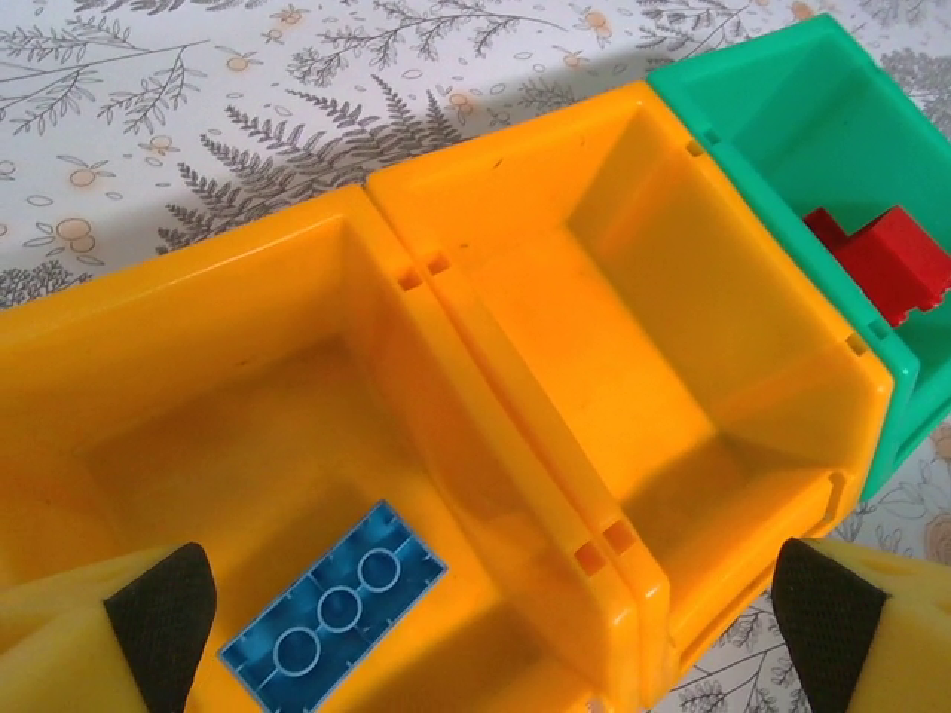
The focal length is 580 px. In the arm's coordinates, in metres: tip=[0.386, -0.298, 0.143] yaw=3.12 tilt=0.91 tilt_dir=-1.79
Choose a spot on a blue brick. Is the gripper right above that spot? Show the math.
Blue brick: at (318, 630)
Where the gripper would land: (412, 596)
Error right in the picture ≈ -0.027 m
Error up in the picture ≈ -0.010 m
Picture right, in the arm's axes = (cos(yaw), sin(yaw)) = (cos(3.12), sin(3.12)) = (-1.000, 0.022)
Picture up, in the arm's axes = (-sin(yaw), cos(yaw)) = (-0.022, -1.000)
Move = error right × picture right + error up × picture up = -0.027 × (-1.000, 0.022) + (-0.010) × (-0.022, -1.000) = (0.027, 0.009) m
New position = tip + move = (0.386, -0.298) + (0.027, 0.009) = (0.413, -0.289) m
Length of the move = √(0.027² + 0.009²) = 0.028 m
Lined up (within 0.02 m)? 0.028 ≥ 0.02, so no
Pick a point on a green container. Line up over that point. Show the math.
Green container: at (794, 110)
Where the gripper would land: (412, 596)
Error right in the picture ≈ 0.177 m
Error up in the picture ≈ 0.223 m
Picture right, in the arm's axes = (cos(yaw), sin(yaw)) = (cos(3.12), sin(3.12)) = (-1.000, 0.022)
Picture up, in the arm's axes = (-sin(yaw), cos(yaw)) = (-0.022, -1.000)
Move = error right × picture right + error up × picture up = 0.177 × (-1.000, 0.022) + 0.223 × (-0.022, -1.000) = (-0.182, -0.219) m
New position = tip + move = (0.386, -0.298) + (-0.182, -0.219) = (0.204, -0.517) m
Length of the move = √((-0.182)² + (-0.219)²) = 0.285 m
Lined up before the move (within 0.02 m)? 0.285 ≥ 0.02, so no
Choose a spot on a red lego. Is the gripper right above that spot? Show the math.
Red lego: at (893, 259)
Where the gripper would land: (412, 596)
Error right in the picture ≈ 0.196 m
Error up in the picture ≈ 0.132 m
Picture right, in the arm's axes = (cos(yaw), sin(yaw)) = (cos(3.12), sin(3.12)) = (-1.000, 0.022)
Picture up, in the arm's axes = (-sin(yaw), cos(yaw)) = (-0.022, -1.000)
Move = error right × picture right + error up × picture up = 0.196 × (-1.000, 0.022) + 0.132 × (-0.022, -1.000) = (-0.199, -0.128) m
New position = tip + move = (0.386, -0.298) + (-0.199, -0.128) = (0.187, -0.426) m
Length of the move = √((-0.199)² + (-0.128)²) = 0.237 m
Lined up (within 0.02 m)? 0.237 ≥ 0.02, so no
